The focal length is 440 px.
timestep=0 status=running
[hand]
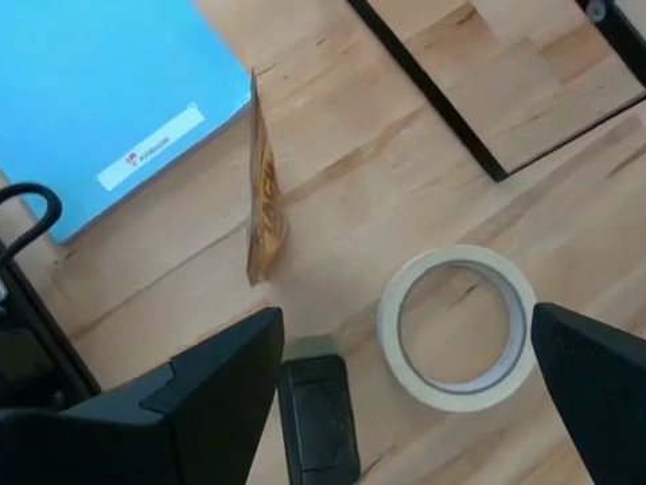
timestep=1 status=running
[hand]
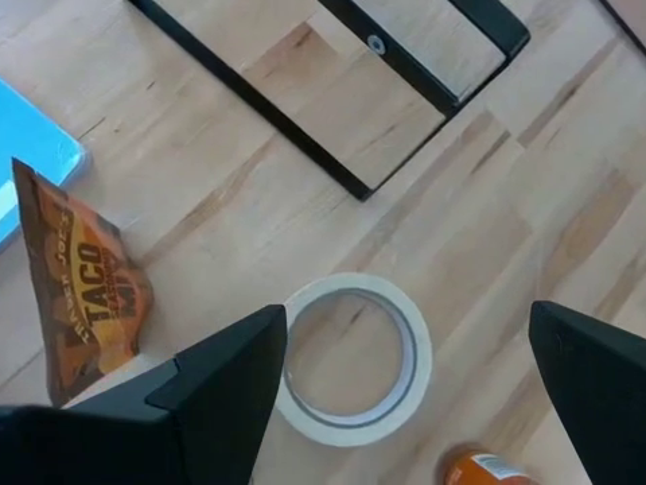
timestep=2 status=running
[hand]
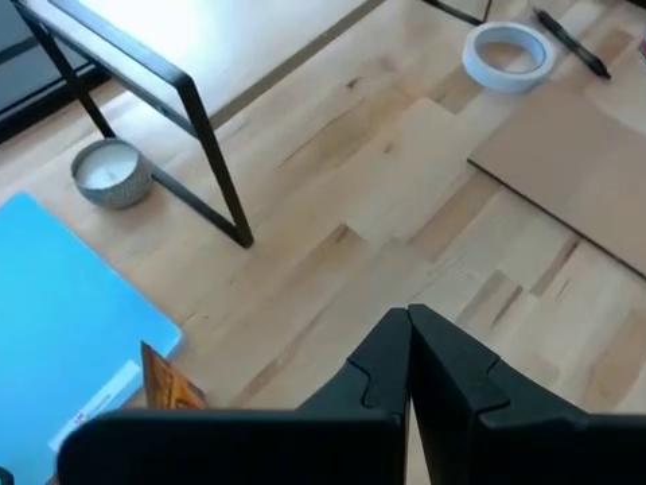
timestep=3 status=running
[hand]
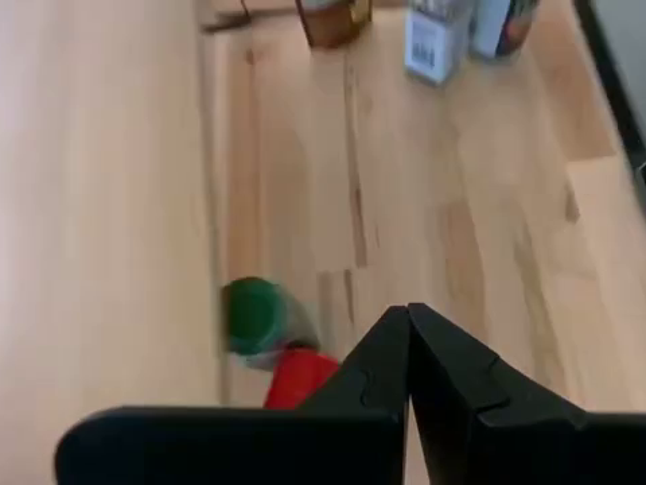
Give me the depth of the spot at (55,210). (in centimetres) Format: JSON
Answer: {"value_cm": 22.6}
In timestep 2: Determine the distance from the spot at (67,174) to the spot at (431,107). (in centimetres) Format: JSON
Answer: {"value_cm": 37.0}
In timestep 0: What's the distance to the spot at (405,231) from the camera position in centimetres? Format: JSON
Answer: {"value_cm": 28.1}
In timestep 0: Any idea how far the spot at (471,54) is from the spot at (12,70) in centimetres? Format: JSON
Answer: {"value_cm": 29.2}
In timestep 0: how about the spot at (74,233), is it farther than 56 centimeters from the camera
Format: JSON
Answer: {"value": false}
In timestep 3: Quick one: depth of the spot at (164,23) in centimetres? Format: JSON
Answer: {"value_cm": 26.6}
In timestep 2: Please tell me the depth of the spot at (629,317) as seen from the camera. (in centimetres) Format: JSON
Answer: {"value_cm": 33.8}
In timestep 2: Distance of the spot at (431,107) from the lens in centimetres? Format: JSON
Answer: {"value_cm": 46.2}
